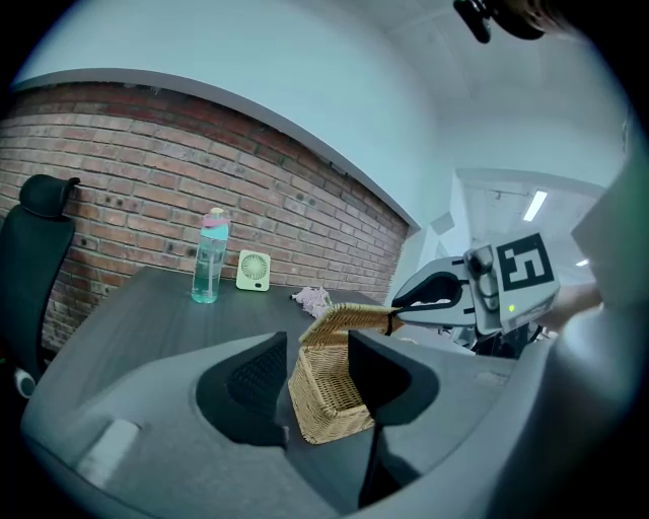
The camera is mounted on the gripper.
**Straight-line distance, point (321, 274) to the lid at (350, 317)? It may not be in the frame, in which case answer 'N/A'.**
Looks like 710 mm.

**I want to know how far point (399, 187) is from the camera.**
Around 925 mm.

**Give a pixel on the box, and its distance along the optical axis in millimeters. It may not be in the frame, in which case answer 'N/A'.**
(328, 394), 228 mm

